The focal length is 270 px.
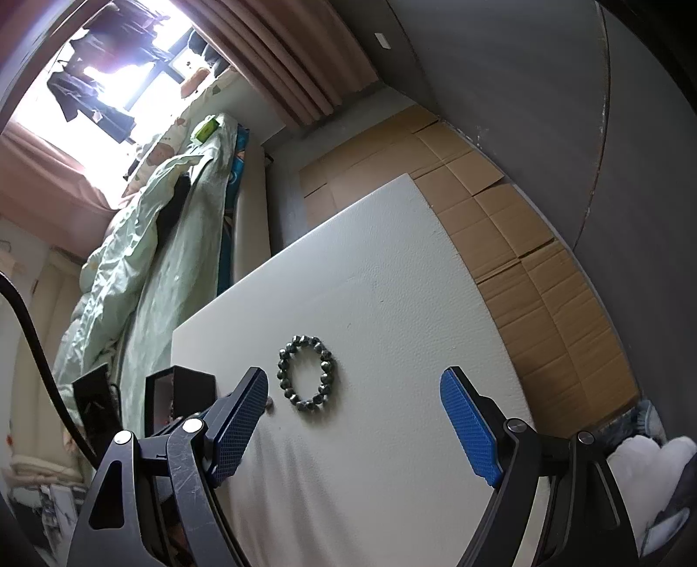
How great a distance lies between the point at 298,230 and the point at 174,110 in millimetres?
1678

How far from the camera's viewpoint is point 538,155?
426 millimetres

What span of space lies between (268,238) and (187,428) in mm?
908

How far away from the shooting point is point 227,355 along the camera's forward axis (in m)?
0.288

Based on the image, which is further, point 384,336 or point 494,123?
point 494,123

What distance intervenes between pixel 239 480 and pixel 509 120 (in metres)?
0.814

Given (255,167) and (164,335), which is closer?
(164,335)

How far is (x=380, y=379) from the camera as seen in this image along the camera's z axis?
0.188 metres

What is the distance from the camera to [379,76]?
1133mm

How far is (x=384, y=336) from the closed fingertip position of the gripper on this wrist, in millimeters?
74

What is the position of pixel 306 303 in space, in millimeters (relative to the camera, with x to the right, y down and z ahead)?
(-43, 2, 251)

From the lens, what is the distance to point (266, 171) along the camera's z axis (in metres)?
1.377

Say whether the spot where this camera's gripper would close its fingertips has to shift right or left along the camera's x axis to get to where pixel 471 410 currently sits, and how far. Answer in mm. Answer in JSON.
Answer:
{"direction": "right", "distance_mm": 40}

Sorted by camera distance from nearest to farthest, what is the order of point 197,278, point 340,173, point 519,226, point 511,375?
point 511,375, point 197,278, point 519,226, point 340,173

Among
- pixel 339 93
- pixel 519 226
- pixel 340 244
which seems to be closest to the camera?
pixel 340 244

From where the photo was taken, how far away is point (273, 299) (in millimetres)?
276

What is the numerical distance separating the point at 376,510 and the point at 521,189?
0.799m

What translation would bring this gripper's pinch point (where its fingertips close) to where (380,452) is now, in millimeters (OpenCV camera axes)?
(19, 71, 38)

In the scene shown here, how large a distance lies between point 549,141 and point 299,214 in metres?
0.918

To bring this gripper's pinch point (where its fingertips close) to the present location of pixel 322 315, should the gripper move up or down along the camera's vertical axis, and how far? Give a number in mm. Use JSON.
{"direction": "up", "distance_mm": 24}

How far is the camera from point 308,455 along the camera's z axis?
0.633 feet

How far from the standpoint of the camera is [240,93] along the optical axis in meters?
1.053

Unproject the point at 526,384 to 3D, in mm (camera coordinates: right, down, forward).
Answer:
(368, 177, 461)

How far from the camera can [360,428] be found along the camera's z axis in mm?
182

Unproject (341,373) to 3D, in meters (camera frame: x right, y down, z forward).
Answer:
(-0.008, 0.057, 0.206)

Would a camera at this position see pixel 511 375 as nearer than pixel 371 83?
Yes

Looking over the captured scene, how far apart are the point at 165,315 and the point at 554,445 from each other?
0.578 meters
